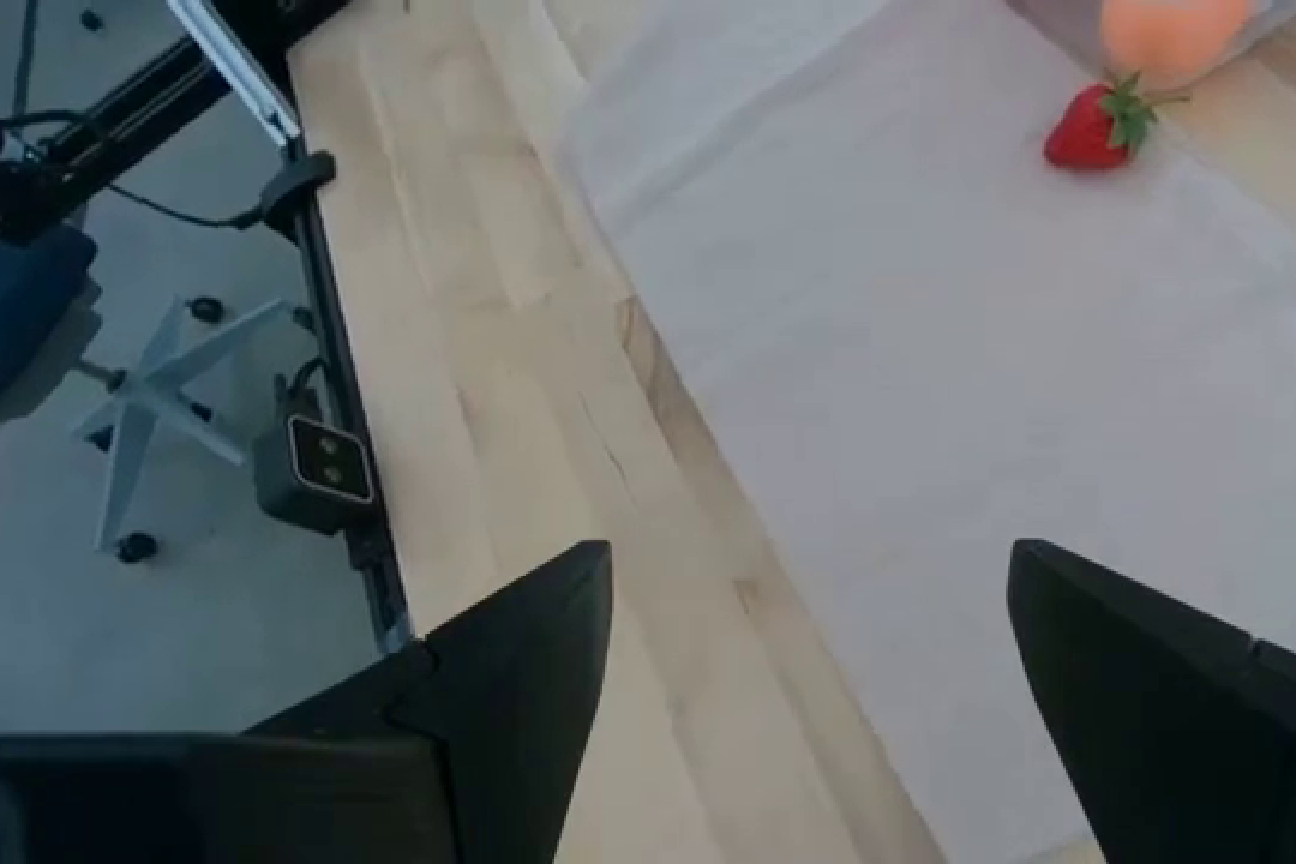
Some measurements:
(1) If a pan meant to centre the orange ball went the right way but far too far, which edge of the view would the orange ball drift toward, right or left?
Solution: left
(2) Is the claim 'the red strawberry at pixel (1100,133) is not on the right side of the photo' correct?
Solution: no
